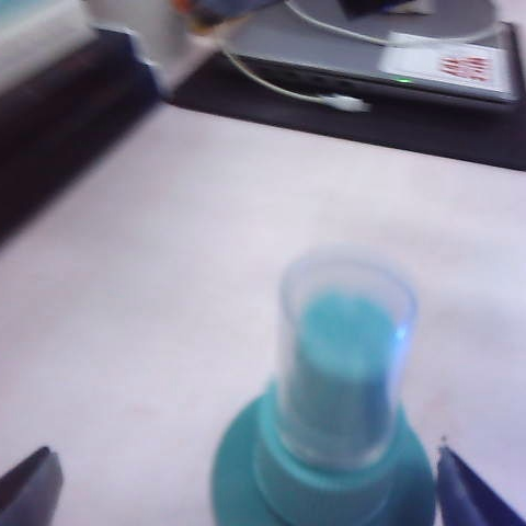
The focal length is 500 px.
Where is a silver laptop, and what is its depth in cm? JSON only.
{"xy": [471, 76], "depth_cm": 37.3}
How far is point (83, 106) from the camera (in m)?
0.294
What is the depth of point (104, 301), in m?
0.224
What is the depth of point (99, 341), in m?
0.208
